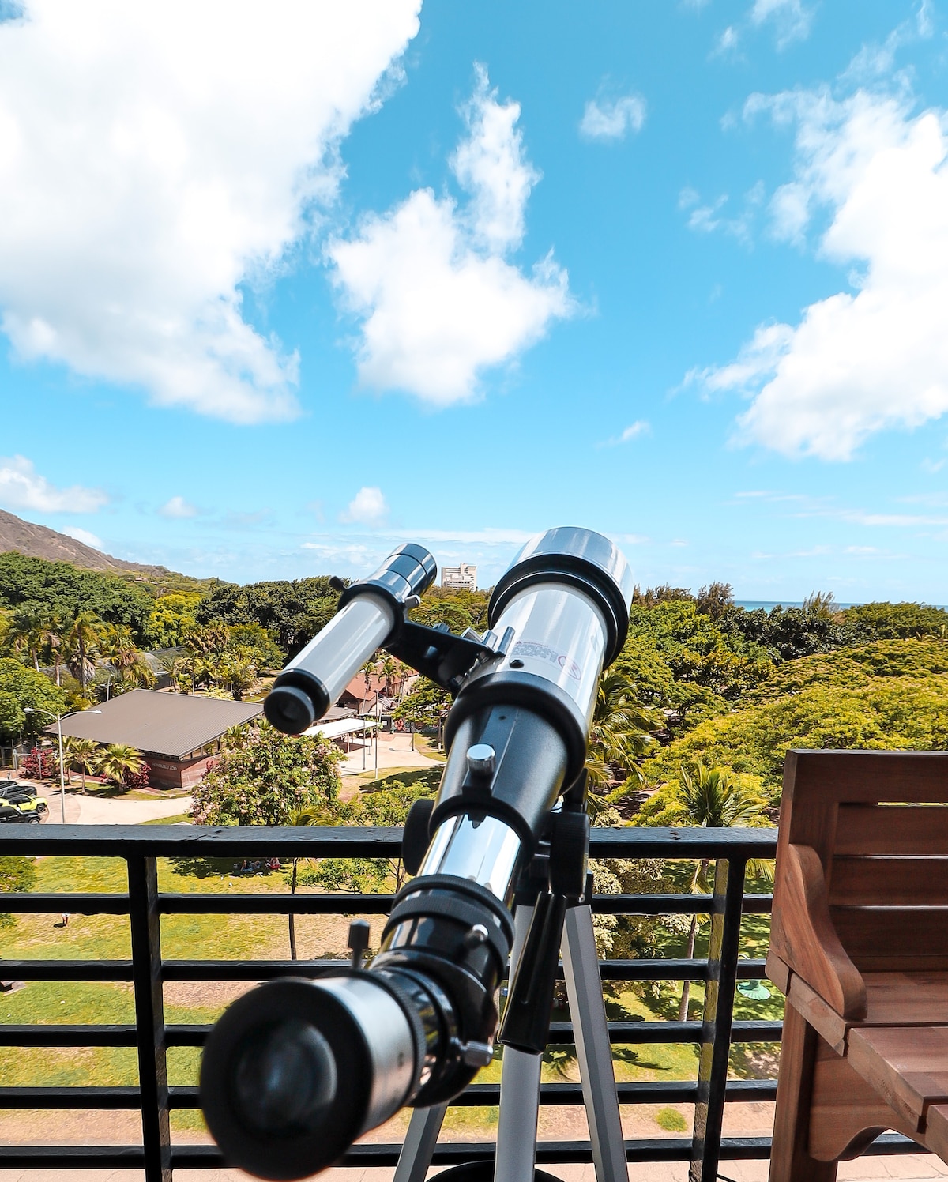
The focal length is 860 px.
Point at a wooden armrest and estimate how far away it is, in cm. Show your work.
Position in the image: (814, 934)
Endpoints: (786, 846), (848, 1020)
Size in pixels = √((848 − 786)² + (1020 − 846)²) = 185 px
Actual size ≈ 27.9 cm
Depth = focal length × actual size / size in pixels = 860 × 27.9 / 185 = 129.7 cm
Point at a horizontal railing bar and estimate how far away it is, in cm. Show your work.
Position in the image: (550, 1091)
Endpoints: (0, 1097), (774, 1091)
Size in pixels = √((774 − 0)² + (1097 − 1091)²) = 774 px
Actual size ≈ 135.4 cm
Depth = focal length × actual size / size in pixels = 860 × 135.4 / 774 = 150.4 cm
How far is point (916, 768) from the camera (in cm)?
134.4
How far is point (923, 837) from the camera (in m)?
1.353
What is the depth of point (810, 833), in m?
1.325
